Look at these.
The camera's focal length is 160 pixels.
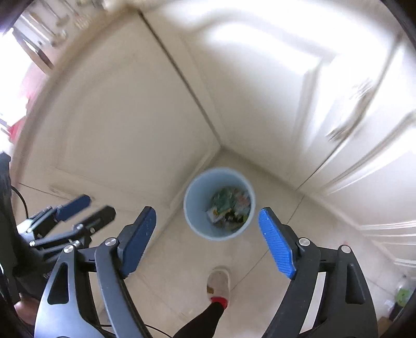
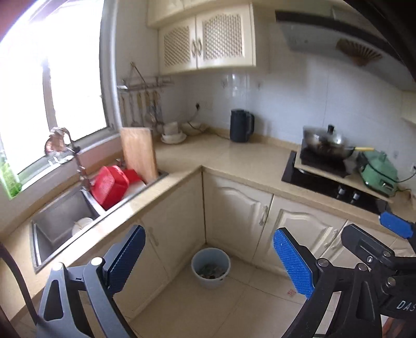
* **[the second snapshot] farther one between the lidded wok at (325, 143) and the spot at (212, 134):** The spot at (212, 134).
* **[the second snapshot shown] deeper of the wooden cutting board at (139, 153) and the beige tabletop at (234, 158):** The beige tabletop.
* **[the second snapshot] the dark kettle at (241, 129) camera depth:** 44.1 in.
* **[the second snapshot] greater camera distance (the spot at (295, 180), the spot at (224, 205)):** The spot at (224, 205).
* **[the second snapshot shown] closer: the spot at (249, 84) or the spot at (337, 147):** The spot at (337, 147).
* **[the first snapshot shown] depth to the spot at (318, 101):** 6.8 in.
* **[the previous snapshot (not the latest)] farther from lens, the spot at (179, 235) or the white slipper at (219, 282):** The spot at (179, 235).
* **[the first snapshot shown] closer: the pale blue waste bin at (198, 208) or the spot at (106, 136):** The spot at (106, 136).
